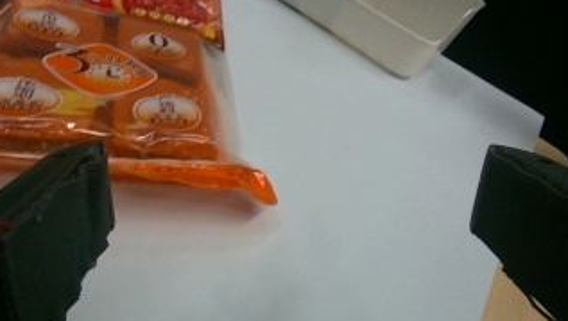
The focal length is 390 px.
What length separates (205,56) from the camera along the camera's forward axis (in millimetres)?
278

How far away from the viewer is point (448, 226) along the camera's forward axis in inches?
10.89

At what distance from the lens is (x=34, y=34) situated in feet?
0.696

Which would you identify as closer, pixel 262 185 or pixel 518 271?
pixel 518 271

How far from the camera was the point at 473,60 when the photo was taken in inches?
25.13

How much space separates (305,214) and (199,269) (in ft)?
0.246

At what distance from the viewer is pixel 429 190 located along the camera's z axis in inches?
11.76

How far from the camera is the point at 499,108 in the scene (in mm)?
505

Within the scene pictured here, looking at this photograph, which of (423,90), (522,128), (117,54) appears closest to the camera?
(117,54)

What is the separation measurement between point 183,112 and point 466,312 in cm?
19.0

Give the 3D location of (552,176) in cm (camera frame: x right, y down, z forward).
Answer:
(4.9, 0.3, 7.4)

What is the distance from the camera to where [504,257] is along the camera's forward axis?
8.3 centimetres

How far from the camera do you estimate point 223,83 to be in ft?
0.929

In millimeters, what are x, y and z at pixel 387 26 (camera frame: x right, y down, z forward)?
(110, -143, 417)

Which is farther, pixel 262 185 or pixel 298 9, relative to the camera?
pixel 298 9

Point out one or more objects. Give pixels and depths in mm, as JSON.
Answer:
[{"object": "orange biscuit packet", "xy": [83, 83], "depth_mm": 197}, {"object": "white bin", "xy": [378, 29], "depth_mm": 424}]

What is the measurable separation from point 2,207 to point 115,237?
0.117 m

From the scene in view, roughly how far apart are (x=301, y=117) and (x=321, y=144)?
30 millimetres
